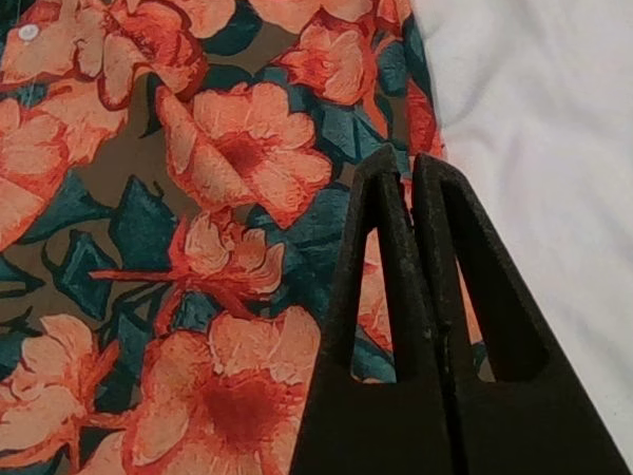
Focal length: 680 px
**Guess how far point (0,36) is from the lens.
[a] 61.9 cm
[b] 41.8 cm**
[b] 41.8 cm

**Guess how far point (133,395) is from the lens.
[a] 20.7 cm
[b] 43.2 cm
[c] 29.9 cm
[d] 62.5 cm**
[c] 29.9 cm

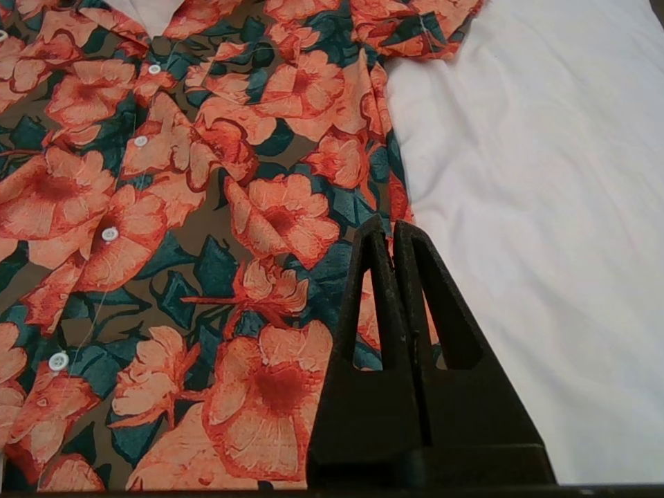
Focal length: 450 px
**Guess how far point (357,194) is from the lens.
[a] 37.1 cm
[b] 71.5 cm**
[a] 37.1 cm

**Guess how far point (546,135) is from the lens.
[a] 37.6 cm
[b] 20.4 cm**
[a] 37.6 cm

